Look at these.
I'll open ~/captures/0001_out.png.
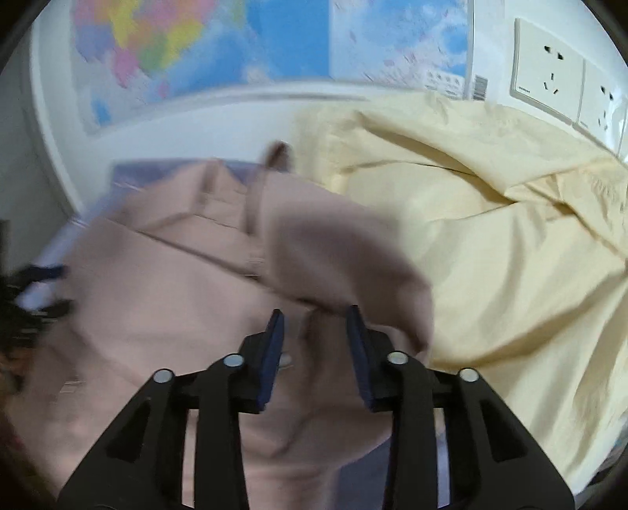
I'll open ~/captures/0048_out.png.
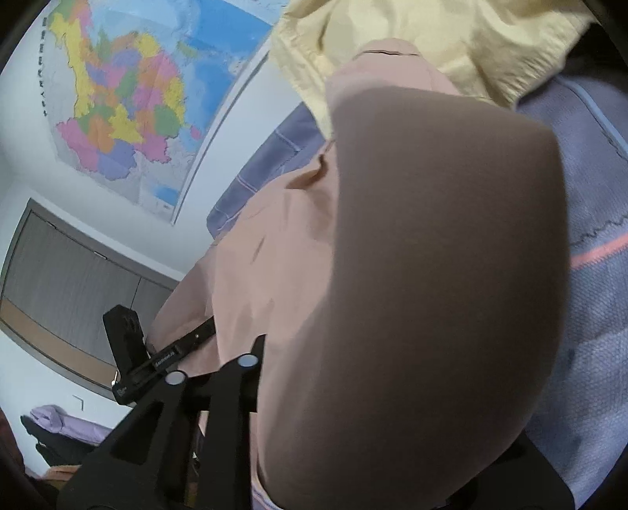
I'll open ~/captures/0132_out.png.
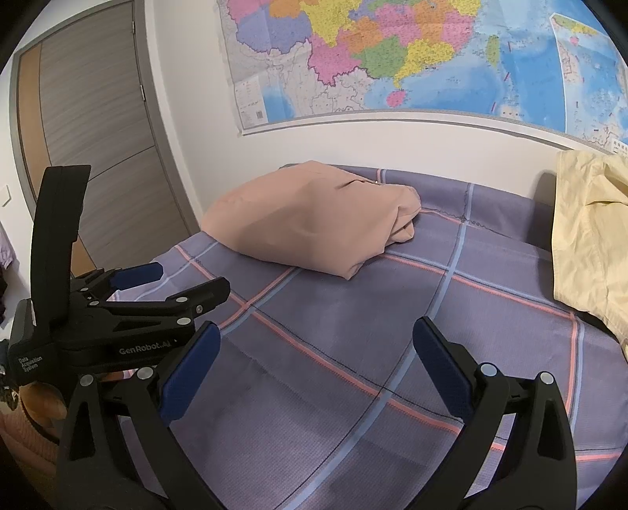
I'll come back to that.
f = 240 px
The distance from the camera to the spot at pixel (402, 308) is 0.214 m.
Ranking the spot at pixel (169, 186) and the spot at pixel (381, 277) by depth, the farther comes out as the spot at pixel (169, 186).
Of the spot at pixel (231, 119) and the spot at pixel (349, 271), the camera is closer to the spot at pixel (349, 271).
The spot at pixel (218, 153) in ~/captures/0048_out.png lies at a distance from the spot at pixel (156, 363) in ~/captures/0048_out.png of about 0.421 m.
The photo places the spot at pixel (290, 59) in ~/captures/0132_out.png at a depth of 0.373 m.
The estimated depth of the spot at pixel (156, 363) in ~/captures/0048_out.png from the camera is 0.202 m.
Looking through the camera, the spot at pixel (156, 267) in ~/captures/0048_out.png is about 1.322 m away.
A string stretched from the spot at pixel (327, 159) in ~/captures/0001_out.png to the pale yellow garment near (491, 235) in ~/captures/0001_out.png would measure 0.124 m.
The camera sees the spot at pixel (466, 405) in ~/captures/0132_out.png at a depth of 0.059 m.
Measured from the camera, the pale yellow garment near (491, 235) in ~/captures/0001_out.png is 0.129 m away.
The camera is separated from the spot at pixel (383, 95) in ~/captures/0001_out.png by 0.164 m.
